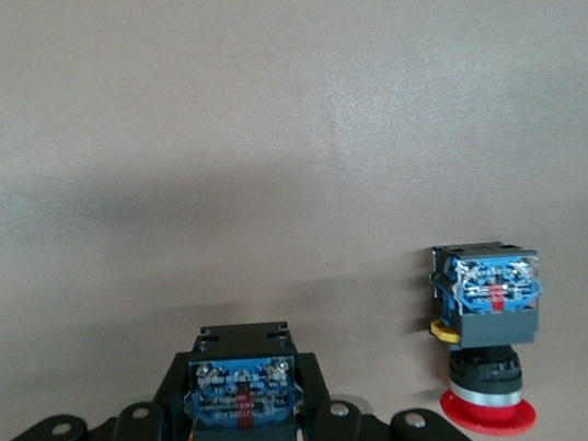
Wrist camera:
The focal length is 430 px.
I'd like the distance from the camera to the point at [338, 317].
The picture puts the point at [338, 317] at a depth of 8.0 inches.
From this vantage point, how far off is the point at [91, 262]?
Looking through the camera, the point at [91, 262] is about 7.6 inches away.
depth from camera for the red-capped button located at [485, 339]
Relative to the camera, the red-capped button located at [485, 339] sits at a depth of 7.0 inches.
